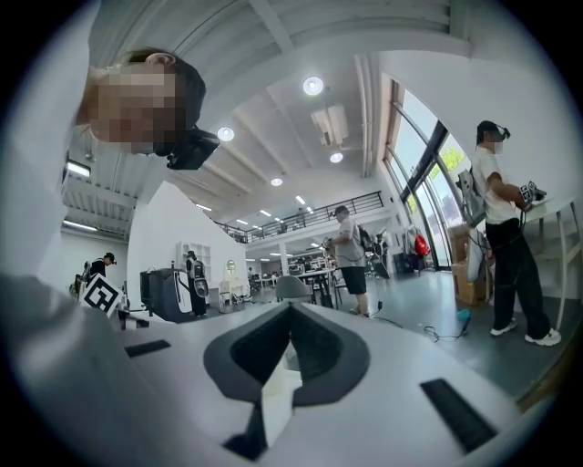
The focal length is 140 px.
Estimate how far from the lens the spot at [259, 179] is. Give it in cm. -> 770
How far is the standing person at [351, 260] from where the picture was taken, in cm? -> 182
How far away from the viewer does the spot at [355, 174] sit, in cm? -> 634
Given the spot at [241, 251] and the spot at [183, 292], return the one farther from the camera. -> spot at [241, 251]
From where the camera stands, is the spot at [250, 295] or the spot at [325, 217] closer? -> spot at [250, 295]
